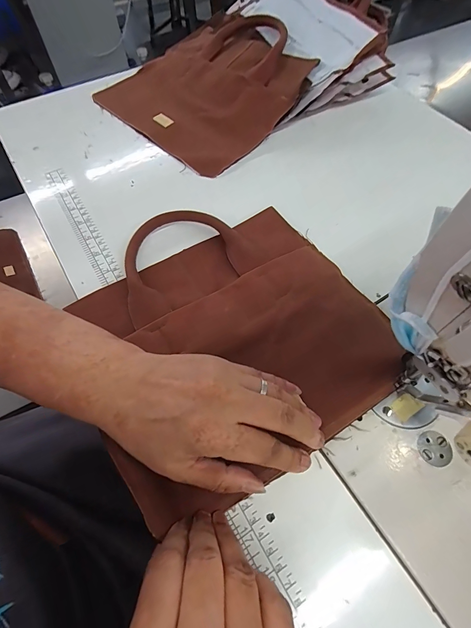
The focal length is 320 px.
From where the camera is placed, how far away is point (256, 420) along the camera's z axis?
0.662 feet

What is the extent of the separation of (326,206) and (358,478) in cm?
27.2

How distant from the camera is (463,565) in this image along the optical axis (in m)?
0.209

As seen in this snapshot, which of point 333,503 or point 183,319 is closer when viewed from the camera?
point 333,503

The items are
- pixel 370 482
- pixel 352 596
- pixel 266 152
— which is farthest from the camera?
pixel 266 152

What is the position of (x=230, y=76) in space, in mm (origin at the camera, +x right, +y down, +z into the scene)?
(-7, -323, 439)

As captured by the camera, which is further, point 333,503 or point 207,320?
point 207,320

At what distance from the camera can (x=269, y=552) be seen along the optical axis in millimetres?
211

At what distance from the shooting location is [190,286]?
11.90 inches

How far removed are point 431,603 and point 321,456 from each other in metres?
0.101

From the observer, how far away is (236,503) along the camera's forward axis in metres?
0.223

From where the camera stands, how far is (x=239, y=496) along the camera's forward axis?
22.5 centimetres

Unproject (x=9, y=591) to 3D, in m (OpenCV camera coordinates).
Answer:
(-0.127, 0.156, 0.182)

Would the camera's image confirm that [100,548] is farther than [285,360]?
Yes

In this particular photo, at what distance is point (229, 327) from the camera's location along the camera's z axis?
277 millimetres

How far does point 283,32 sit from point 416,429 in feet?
1.711

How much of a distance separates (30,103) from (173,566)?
58.8cm

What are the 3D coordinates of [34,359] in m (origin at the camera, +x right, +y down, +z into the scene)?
(-0.133, 0.030, 0.214)

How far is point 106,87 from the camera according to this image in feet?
1.591

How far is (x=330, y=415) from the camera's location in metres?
0.251

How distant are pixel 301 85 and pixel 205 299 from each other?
1.057ft

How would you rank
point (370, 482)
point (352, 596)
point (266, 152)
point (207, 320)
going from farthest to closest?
1. point (266, 152)
2. point (207, 320)
3. point (370, 482)
4. point (352, 596)

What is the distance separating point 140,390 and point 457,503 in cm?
23.2
